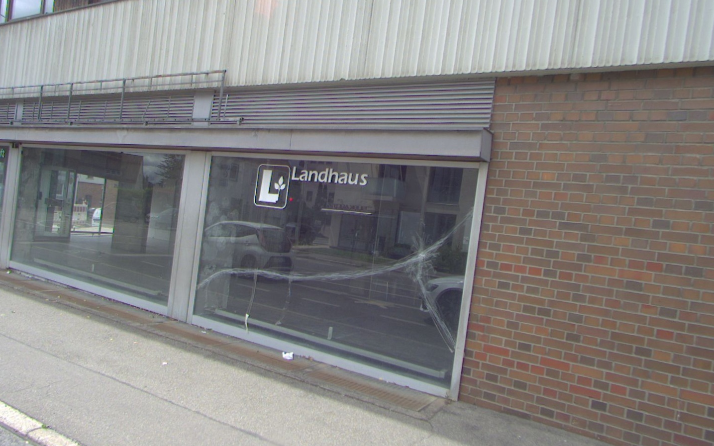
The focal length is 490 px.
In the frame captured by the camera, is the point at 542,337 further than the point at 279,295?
No

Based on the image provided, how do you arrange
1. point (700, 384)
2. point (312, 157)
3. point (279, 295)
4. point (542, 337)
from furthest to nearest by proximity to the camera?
point (279, 295), point (312, 157), point (542, 337), point (700, 384)

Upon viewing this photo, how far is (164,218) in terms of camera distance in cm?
2048

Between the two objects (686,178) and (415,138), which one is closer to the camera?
(686,178)

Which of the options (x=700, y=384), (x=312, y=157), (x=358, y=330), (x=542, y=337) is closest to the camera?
(x=700, y=384)

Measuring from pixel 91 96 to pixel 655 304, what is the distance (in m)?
7.98

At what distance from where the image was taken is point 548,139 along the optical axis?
456 centimetres

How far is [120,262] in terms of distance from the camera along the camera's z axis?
1095cm

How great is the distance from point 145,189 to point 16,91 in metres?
5.31

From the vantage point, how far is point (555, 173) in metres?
4.51

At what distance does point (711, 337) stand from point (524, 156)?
6.44 feet

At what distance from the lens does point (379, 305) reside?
396 inches

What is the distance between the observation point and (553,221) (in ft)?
14.7

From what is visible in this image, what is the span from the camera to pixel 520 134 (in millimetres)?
4682

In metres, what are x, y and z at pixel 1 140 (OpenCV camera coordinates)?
(-6.43, -1.45, 8.45)

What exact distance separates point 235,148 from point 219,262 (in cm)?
177

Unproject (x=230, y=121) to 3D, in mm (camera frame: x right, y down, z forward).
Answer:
(-1574, -1207, 5993)

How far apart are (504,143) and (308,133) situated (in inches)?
78.3

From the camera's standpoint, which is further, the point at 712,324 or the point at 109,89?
the point at 109,89

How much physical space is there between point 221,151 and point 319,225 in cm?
1285

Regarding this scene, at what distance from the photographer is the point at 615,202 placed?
14.1ft

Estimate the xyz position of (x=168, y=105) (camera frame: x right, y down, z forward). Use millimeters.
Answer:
(-2695, -1619, 6868)

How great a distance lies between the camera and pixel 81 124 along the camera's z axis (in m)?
7.82
